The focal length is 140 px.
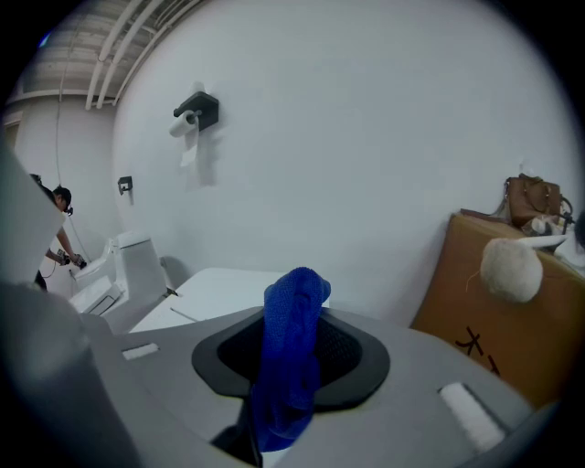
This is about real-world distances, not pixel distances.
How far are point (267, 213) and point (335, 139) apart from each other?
0.990ft

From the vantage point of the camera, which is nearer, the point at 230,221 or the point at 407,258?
the point at 407,258

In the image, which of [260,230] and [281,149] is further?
[260,230]

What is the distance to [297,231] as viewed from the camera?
1.431 feet

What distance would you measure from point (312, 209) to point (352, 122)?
10.61 inches

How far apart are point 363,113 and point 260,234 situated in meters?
0.489

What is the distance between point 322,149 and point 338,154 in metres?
0.047

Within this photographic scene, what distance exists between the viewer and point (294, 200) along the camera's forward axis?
0.407 meters

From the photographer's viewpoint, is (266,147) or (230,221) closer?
(266,147)

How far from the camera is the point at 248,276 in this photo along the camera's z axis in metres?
0.367

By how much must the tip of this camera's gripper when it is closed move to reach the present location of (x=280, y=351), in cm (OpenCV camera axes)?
(-0.1, 2.0, -3.6)

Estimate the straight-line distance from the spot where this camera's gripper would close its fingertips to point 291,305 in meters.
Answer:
0.028

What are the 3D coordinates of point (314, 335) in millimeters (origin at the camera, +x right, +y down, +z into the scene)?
(15, 69, 81)

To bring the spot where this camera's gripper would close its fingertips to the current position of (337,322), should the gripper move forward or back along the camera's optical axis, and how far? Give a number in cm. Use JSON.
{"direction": "back", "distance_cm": 3.2}

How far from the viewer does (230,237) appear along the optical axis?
0.526 meters

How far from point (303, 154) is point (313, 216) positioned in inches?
7.16

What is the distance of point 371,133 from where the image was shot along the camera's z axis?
0.944 ft

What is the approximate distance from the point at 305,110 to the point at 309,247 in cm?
41.5

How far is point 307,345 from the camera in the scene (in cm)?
7.7

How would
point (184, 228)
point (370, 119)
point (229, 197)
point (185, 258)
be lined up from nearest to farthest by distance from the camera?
point (370, 119)
point (229, 197)
point (184, 228)
point (185, 258)

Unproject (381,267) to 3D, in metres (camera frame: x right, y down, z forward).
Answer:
(0.281, 0.103, 0.386)

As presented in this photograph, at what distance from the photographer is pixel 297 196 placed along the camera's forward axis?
0.401 m

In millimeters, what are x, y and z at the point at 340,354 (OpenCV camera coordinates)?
(27, 68, 62)

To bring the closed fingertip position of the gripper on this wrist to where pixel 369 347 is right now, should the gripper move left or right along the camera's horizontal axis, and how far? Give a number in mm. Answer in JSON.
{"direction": "right", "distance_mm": 42}

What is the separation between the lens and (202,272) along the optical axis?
393 mm

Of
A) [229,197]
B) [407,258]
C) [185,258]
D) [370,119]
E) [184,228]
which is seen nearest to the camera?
[370,119]

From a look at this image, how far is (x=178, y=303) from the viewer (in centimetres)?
26.5
